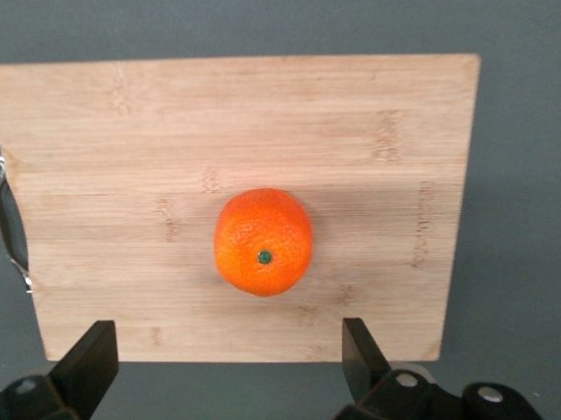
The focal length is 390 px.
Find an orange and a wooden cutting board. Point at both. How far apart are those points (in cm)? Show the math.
Orange: at (264, 228), depth ≈ 23.2 cm
Wooden cutting board: at (127, 154), depth ≈ 27.3 cm
Offset in the image plane ≈ 10.8 cm
Depth offset = 27.3 - 23.2 = 4.1 cm
Distance = sqrt(offset in the image plane^2 + depth offset^2) = sqrt(10.8^2 + 4.1^2) = 11.6 cm
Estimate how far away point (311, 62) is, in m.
0.25
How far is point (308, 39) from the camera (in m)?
0.26
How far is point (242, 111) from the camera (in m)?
0.26
